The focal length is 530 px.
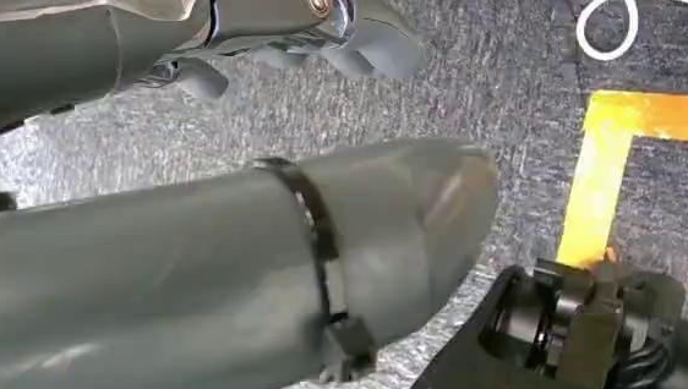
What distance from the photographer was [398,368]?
0.657 metres

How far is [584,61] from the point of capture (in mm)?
571

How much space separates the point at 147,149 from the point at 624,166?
70.0 cm

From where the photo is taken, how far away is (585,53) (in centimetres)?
57.0

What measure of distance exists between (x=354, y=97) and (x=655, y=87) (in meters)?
0.328

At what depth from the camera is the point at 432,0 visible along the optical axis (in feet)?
2.120

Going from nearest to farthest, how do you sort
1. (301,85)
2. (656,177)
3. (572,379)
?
(572,379) → (656,177) → (301,85)

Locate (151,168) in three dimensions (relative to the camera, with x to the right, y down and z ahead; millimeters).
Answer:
(-332, -45, 873)

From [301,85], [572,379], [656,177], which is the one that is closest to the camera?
[572,379]

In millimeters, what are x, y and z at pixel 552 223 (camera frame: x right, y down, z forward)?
(219, 31, 581)

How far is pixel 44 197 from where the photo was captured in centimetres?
101.7

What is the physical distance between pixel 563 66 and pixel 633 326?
0.438 meters

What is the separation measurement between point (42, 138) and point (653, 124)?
104.2 cm

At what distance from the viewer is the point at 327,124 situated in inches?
28.11

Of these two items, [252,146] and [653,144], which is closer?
[653,144]

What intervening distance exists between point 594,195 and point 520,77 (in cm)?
14.7

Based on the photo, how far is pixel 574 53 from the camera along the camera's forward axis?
0.575 meters

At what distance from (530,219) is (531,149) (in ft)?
0.248

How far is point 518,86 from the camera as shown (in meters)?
0.600

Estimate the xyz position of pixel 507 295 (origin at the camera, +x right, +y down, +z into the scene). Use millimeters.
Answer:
(69, 43, 231)

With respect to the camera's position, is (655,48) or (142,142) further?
(142,142)

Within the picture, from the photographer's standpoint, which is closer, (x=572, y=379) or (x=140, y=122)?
(x=572, y=379)

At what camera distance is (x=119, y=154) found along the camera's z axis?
0.910 meters
